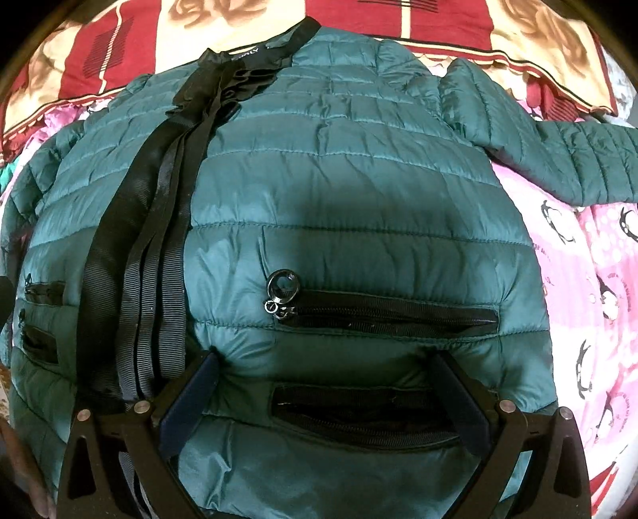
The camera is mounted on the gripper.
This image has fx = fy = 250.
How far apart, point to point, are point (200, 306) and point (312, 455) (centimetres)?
The Euclidean distance from point (200, 306) to point (312, 455) measures 8.1 cm.
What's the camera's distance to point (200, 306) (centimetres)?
The z-distance from the camera to point (200, 306) is 10.1 cm.
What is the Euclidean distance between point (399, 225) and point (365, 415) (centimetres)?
The Euclidean distance from point (399, 225) to point (365, 415) measures 8.7 cm.
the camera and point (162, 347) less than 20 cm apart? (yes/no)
Yes
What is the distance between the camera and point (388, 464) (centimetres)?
Point (388, 464) appears at a camera distance of 8.4 cm.
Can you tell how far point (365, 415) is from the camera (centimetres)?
From the lens, point (365, 415) is about 9.4 cm away.
